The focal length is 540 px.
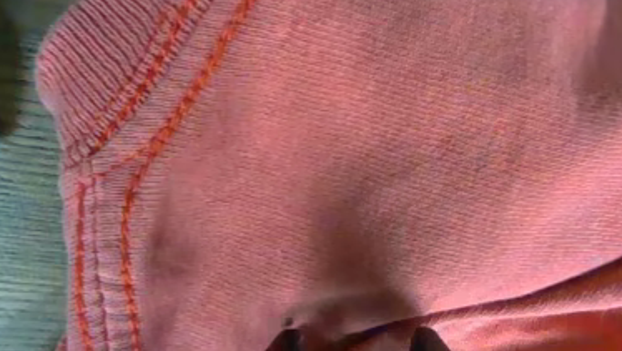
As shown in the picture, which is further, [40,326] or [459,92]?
[40,326]

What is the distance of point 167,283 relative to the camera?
109mm

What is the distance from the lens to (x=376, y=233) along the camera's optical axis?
10.8cm

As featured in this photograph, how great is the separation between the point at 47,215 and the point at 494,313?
0.096m

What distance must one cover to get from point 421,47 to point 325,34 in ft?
0.059

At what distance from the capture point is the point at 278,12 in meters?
0.093

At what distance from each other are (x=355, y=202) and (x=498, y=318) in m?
0.045

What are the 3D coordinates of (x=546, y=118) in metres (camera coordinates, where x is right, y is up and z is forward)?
(0.046, 0.011, 0.101)

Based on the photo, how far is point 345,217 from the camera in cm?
10.7

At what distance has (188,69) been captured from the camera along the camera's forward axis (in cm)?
9.6

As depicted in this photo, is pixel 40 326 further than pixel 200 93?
Yes

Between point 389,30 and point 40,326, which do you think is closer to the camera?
point 389,30

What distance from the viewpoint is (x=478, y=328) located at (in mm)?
122

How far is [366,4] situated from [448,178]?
0.120 feet

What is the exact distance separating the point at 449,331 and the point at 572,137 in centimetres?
5.0

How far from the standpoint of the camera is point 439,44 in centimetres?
9.8

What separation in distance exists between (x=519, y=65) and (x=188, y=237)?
72 millimetres

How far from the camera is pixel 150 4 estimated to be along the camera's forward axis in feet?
0.305

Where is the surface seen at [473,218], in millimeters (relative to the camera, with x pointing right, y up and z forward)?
(33, -9, 106)

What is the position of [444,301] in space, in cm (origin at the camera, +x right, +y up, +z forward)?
(2.9, -2.7, 11.3)

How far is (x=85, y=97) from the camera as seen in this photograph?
0.097 meters
